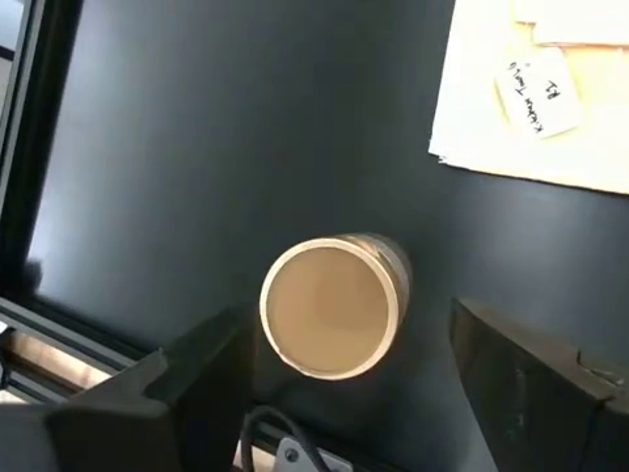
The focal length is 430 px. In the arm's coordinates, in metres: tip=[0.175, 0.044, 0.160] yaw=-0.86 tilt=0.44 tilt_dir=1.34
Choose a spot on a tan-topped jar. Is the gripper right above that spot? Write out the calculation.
Tan-topped jar: pixel (333, 306)
Where the gripper would land: (383, 288)
Offset right in the image ~ -0.021 m
Offset up in the image ~ -0.008 m
Image right, in the arm's axes = (cos(yaw), sin(yaw)) = (cos(-0.86), sin(-0.86)) = (0.652, -0.758)
Image up, in the arm's axes = (-sin(yaw), cos(yaw)) = (0.758, 0.652)
Move = offset right * image right + offset up * image up = -0.021 * (0.652, -0.758) + (-0.008) * (0.758, 0.652) = (-0.020, 0.011) m
New position = tip + move = (0.175, 0.044) + (-0.020, 0.011) = (0.155, 0.055) m
Distance to move = sqrt((-0.020)**2 + 0.011**2) = 0.023 m
Lined up (within 0.02 m)? 0.023 >= 0.02, so no
